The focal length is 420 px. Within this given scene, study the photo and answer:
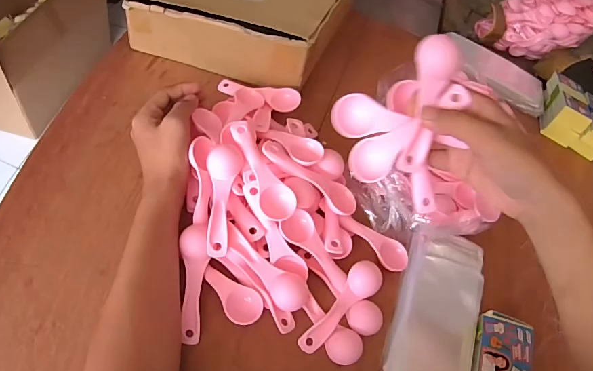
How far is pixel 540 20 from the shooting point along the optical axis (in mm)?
628

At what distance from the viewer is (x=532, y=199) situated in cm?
27.7

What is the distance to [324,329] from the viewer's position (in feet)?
1.263

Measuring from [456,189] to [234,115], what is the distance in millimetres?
272

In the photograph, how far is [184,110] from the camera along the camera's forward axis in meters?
0.410

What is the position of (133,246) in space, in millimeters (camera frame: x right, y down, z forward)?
(-144, 48, 349)

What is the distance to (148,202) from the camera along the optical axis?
0.373 m

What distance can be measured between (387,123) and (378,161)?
3.2 centimetres

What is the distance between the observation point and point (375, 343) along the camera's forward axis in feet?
1.287

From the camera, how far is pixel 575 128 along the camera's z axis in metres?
0.592

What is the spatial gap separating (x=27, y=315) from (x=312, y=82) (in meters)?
0.461

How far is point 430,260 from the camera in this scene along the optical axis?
433 millimetres

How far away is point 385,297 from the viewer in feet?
1.388

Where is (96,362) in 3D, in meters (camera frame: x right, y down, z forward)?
(-0.163, 0.132, 0.287)

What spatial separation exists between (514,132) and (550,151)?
424mm

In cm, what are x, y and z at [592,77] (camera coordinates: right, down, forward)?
(75.0, -33.2, 87.6)
